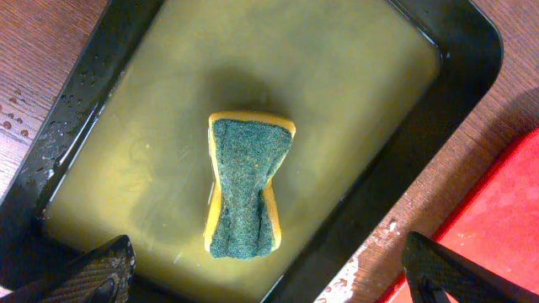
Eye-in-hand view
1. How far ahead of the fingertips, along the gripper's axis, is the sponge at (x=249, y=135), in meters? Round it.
It's 0.08 meters.
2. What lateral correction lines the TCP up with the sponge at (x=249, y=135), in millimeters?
Around 11 millimeters left.
